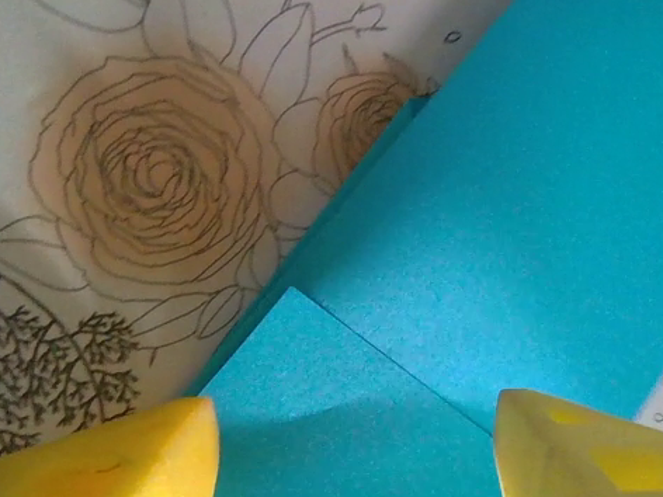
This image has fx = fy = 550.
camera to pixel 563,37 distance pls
Approximately 110 mm
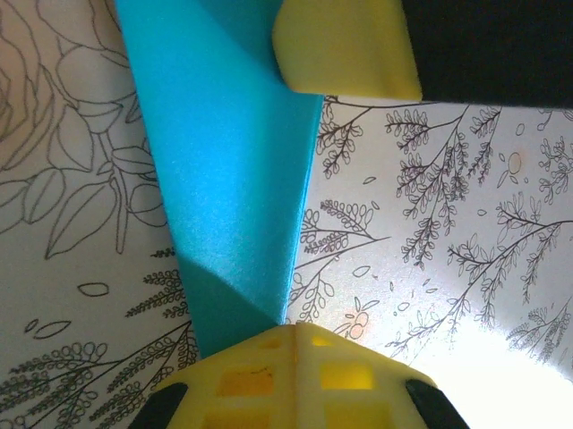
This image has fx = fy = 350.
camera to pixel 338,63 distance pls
Approximately 64 mm
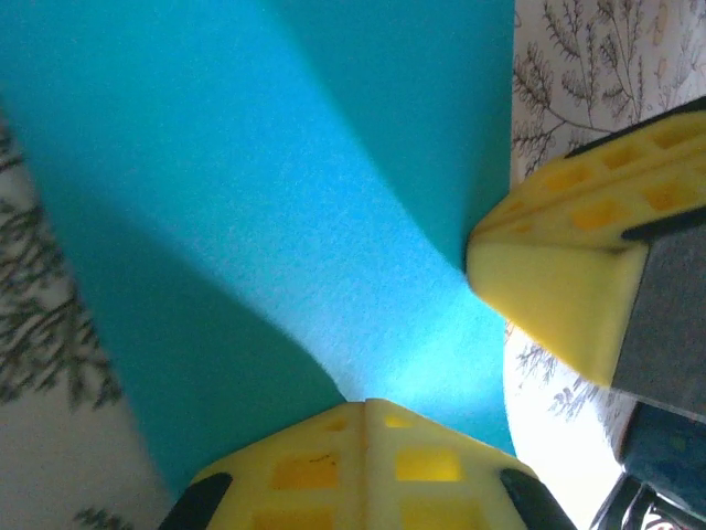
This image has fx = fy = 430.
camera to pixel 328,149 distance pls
Approximately 72 mm
